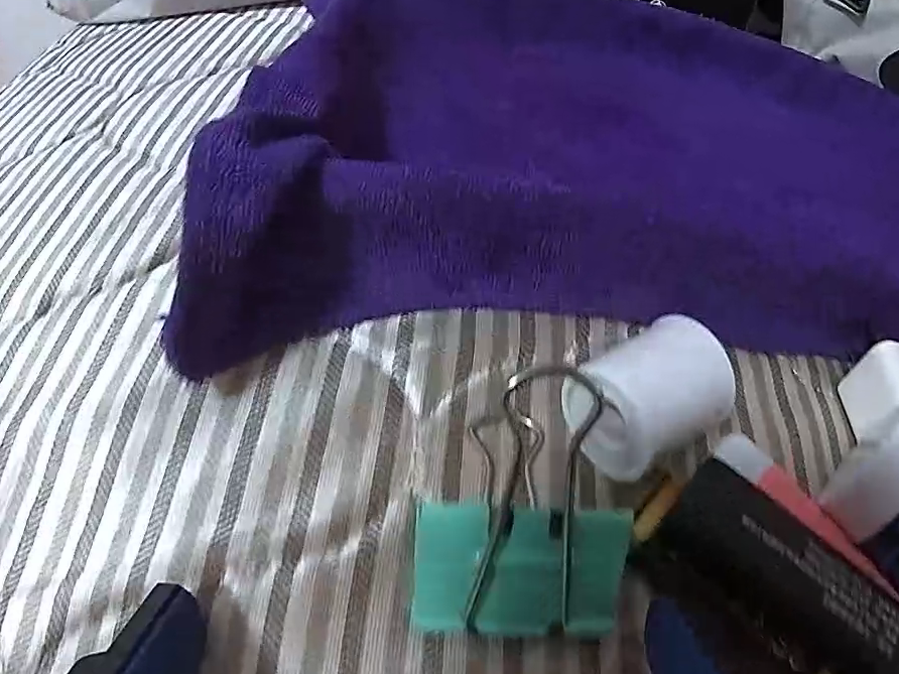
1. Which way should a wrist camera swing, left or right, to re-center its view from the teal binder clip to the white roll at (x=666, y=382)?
right
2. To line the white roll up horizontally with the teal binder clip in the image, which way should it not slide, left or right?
right
